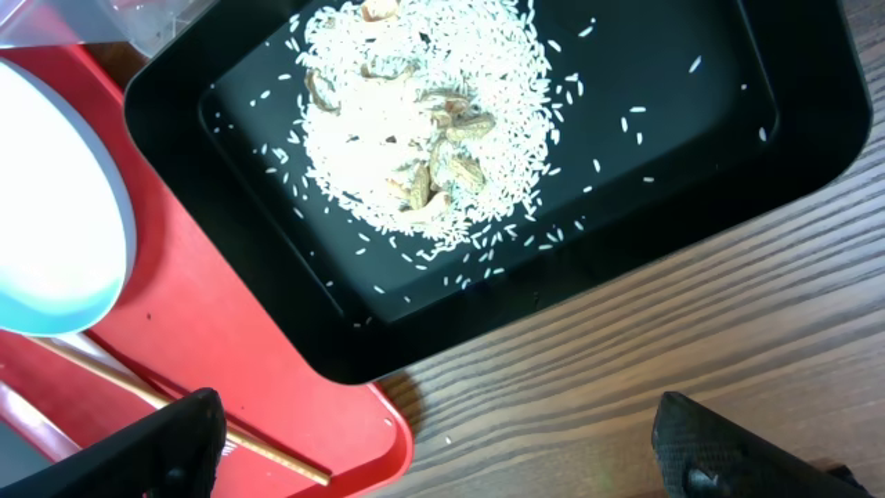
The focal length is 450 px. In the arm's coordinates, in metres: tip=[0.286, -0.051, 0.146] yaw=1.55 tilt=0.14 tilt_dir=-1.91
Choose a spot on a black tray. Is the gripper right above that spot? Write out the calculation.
Black tray: pixel (772, 43)
Where the gripper would land: (478, 205)
Gap right in the picture ≈ 0.120 m
Gap up in the picture ≈ 0.078 m
Picture right, in the arm's axes = (cos(yaw), sin(yaw)) = (cos(1.55), sin(1.55)) = (0.021, 1.000)
Picture up, in the arm's axes = (-sin(yaw), cos(yaw)) = (-1.000, 0.021)
Move = gap right × picture right + gap up × picture up = 0.120 × (0.021, 1.000) + 0.078 × (-1.000, 0.021) = (-0.075, 0.122) m
Target = tip + move = (0.286, -0.051) + (-0.075, 0.122) = (0.211, 0.071) m
Distance to move = √((-0.075)² + 0.122²) = 0.143 m
Lined up (within 0.02 m)? 0.143 ≥ 0.02, so no
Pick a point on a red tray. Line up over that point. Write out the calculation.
Red tray: pixel (188, 331)
Where the gripper would land: (478, 205)
Gap right in the picture ≈ -0.194 m
Gap up in the picture ≈ -0.100 m
Picture right, in the arm's axes = (cos(yaw), sin(yaw)) = (cos(1.55), sin(1.55)) = (0.021, 1.000)
Picture up, in the arm's axes = (-sin(yaw), cos(yaw)) = (-1.000, 0.021)
Move = gap right × picture right + gap up × picture up = -0.194 × (0.021, 1.000) + (-0.100) × (-1.000, 0.021) = (0.096, -0.196) m
Target = tip + move = (0.286, -0.051) + (0.096, -0.196) = (0.382, -0.247) m
Distance to move = √(0.096² + (-0.196)²) = 0.218 m
Lined up to begin with (within 0.02 m)? 0.218 ≥ 0.02, so no
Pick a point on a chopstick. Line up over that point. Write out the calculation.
Chopstick: pixel (75, 357)
Where the gripper would land: (478, 205)
Gap right in the picture ≈ -0.279 m
Gap up in the picture ≈ -0.122 m
Picture right, in the arm's axes = (cos(yaw), sin(yaw)) = (cos(1.55), sin(1.55)) = (0.021, 1.000)
Picture up, in the arm's axes = (-sin(yaw), cos(yaw)) = (-1.000, 0.021)
Move = gap right × picture right + gap up × picture up = -0.279 × (0.021, 1.000) + (-0.122) × (-1.000, 0.021) = (0.116, -0.282) m
Target = tip + move = (0.286, -0.051) + (0.116, -0.282) = (0.402, -0.333) m
Distance to move = √(0.116² + (-0.282)²) = 0.305 m
Lined up to begin with (within 0.02 m)? 0.305 ≥ 0.02, so no
